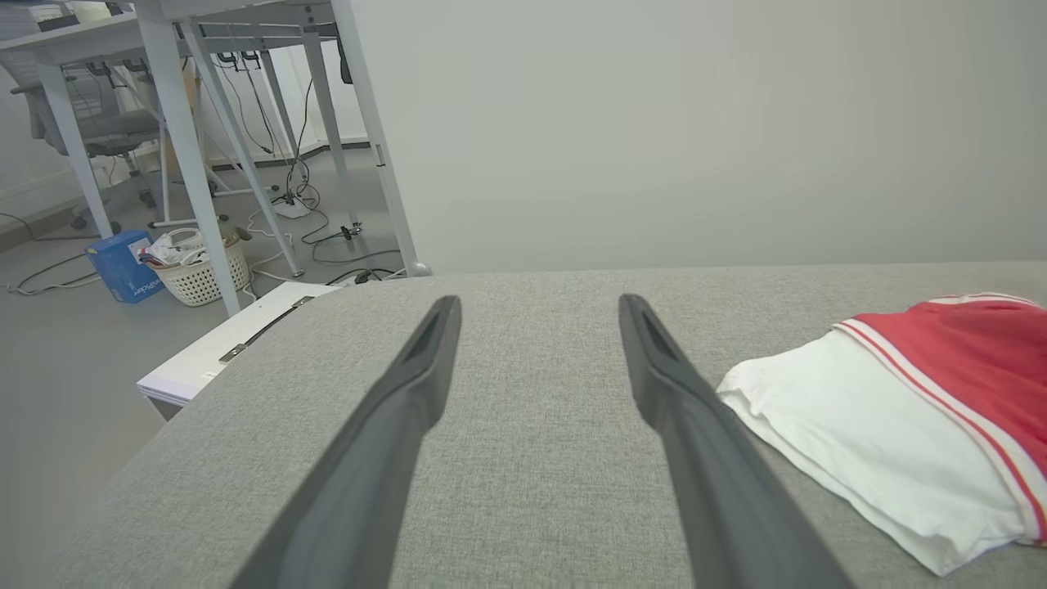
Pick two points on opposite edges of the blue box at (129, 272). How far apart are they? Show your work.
Actual span ~ 20.4 cm
Opposite edges: (114, 236), (141, 299)
Span in pixels = sqrt((141 - 114)**2 + (299 - 236)**2) = 69 px
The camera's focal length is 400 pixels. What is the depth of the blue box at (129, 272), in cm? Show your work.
Depth = focal length * actual span / span in pixels = 400 * 20.4 / 69 = 118.3 cm
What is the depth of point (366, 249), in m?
1.414
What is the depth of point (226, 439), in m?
0.266
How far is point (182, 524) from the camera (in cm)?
21.4
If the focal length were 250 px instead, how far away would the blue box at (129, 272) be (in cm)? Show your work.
Depth = focal length * actual span / span in pixels = 250 * 20.4 / 69 = 73.9 cm
